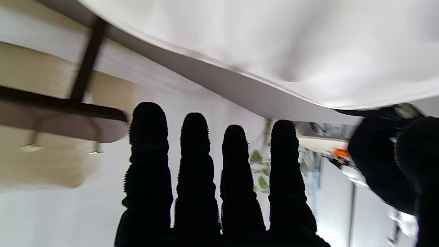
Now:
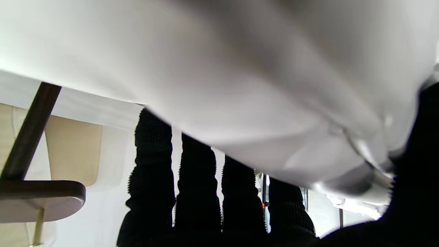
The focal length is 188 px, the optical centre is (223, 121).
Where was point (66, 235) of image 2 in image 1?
[109, 172]
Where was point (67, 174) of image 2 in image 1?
hidden
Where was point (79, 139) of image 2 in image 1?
[116, 92]
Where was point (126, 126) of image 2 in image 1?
[151, 85]
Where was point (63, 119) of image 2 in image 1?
[104, 75]
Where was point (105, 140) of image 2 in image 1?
[137, 96]
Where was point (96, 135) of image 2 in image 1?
[129, 91]
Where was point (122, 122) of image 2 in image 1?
[151, 82]
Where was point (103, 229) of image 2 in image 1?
hidden
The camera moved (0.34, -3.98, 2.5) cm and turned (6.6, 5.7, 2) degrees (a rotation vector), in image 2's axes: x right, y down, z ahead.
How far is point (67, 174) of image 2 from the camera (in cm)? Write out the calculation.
In image 1: hidden, so can't triangulate
Depth ~ 32.3 cm
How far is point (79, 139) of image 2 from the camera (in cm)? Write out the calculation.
In image 1: (116, 92)
Lens distortion: small
With the camera's turn undone = (116, 92) rotated by (-6.6, -5.7, -2) degrees = (90, 117)
Parallax in y = 117 - 139 = -22 px
Pixels from centre = 117 - 121 = -4 px
Depth = (focal length * move down - pixels from centre * move ahead) / parallax = (188 * (-3.98) - (-4) * 2.5) / (-22) = (-748.24 - (-10)) / (-22) = -738.24 / (-22) = 33.6 cm
